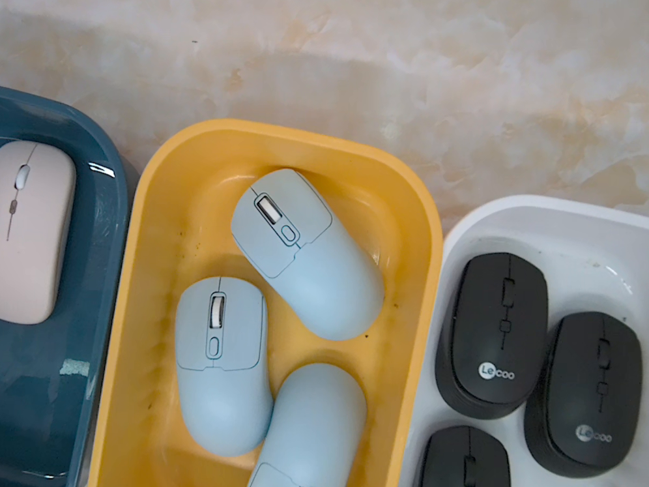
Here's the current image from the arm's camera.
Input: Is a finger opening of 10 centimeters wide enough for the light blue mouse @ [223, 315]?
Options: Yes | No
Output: Yes
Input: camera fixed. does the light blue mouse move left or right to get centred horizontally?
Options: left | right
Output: right
